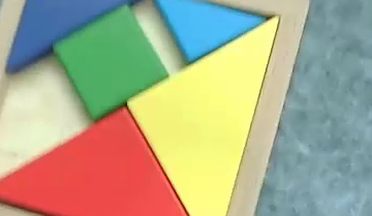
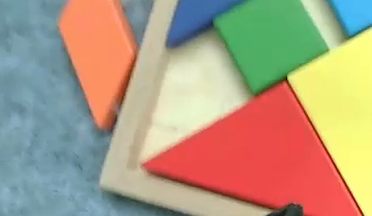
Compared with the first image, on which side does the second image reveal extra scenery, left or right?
left
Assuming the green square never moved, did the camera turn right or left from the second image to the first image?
right
